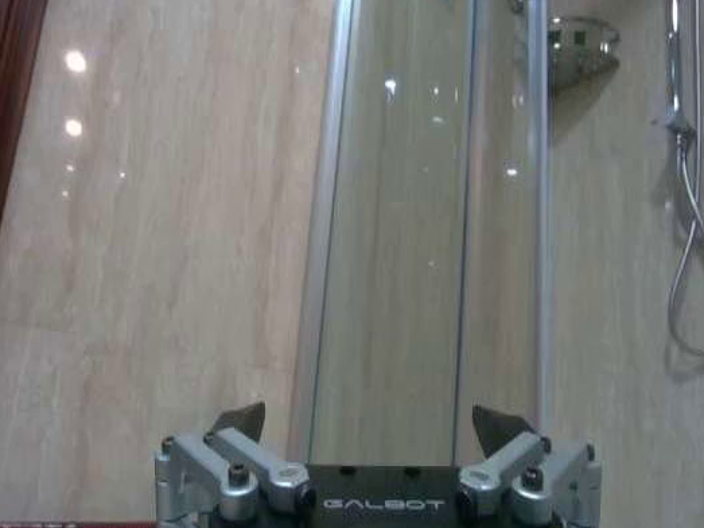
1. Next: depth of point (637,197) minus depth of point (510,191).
620 millimeters
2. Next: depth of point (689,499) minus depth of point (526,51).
388 millimeters
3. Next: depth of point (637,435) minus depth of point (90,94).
376 millimeters
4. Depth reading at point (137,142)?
707 millimeters
